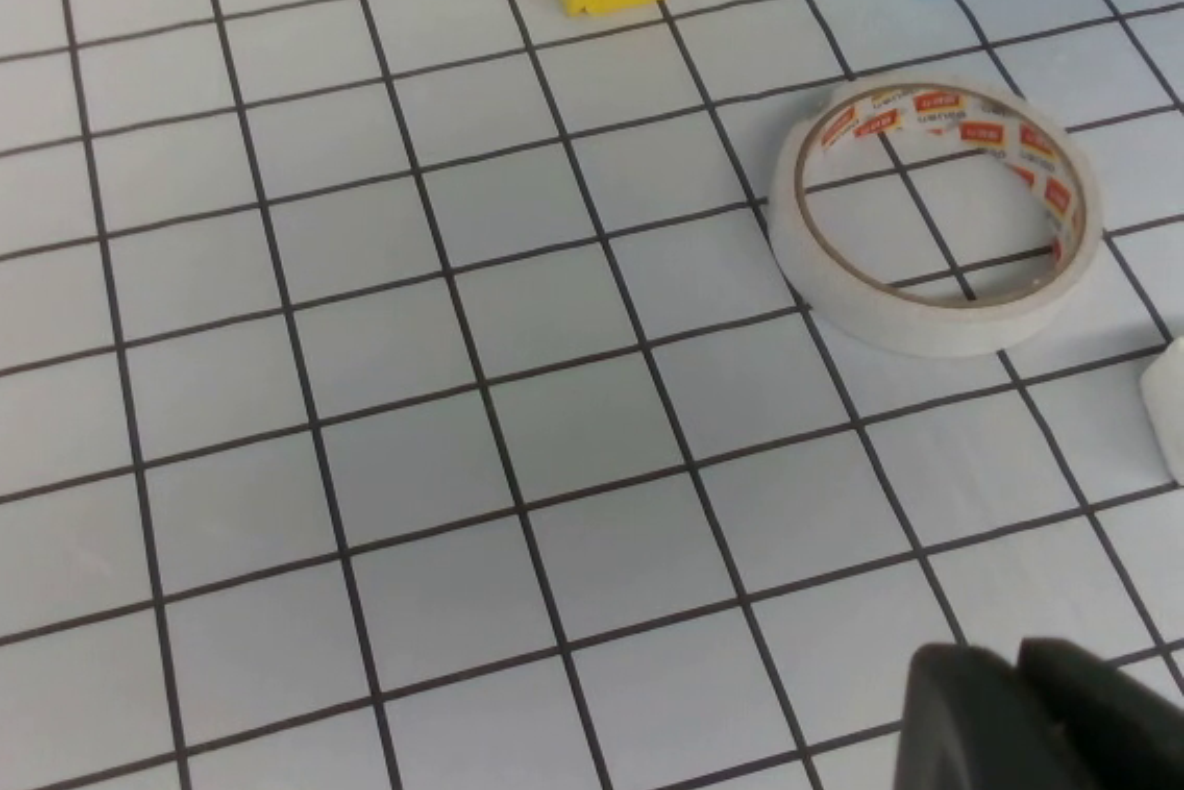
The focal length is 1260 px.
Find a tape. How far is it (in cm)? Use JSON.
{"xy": [936, 211], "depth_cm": 41.2}
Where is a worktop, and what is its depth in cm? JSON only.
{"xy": [267, 424], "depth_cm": 37.3}
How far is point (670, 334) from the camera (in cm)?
38.9
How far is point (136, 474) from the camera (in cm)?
36.4
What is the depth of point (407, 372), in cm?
38.2
